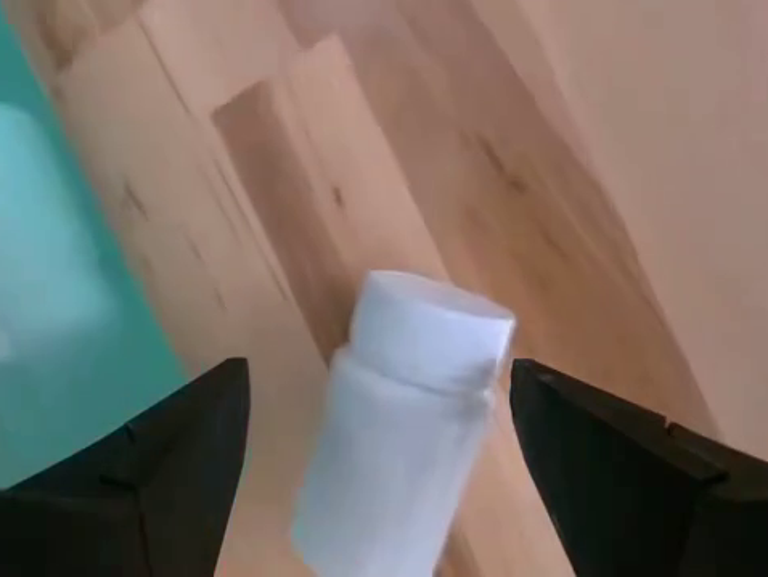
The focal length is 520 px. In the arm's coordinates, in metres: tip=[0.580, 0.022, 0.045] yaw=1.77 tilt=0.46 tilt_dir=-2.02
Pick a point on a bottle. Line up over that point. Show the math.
Bottle: pixel (416, 367)
Where the gripper would land: (392, 375)
Gap right in the picture: about 0.005 m
Gap up in the picture: about 0.002 m
Picture right, in the arm's axes = (cos(yaw), sin(yaw)) = (cos(1.77), sin(1.77)) = (-0.198, 0.980)
Picture up, in the arm's axes = (-sin(yaw), cos(yaw)) = (-0.980, -0.198)
Move = gap right * picture right + gap up * picture up = 0.005 * (-0.198, 0.980) + 0.002 * (-0.980, -0.198) = (-0.003, 0.005) m
Target = tip + move = (0.580, 0.022) + (-0.003, 0.005) = (0.577, 0.027) m
Length of the move = sqrt((-0.003)^2 + 0.005^2) = 0.006 m
Already lined up (within 0.02 m)? 0.006 < 0.02, so yes
